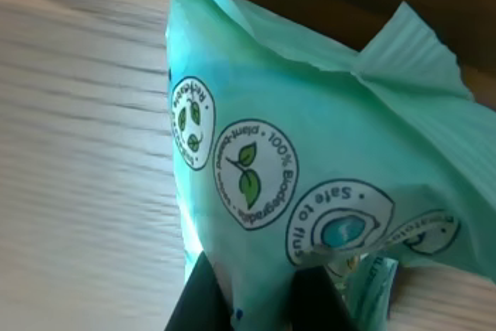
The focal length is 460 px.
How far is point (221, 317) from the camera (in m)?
0.067
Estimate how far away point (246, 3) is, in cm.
8.0
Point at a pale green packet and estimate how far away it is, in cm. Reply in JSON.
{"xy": [344, 156], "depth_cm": 7.1}
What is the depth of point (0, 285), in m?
0.152
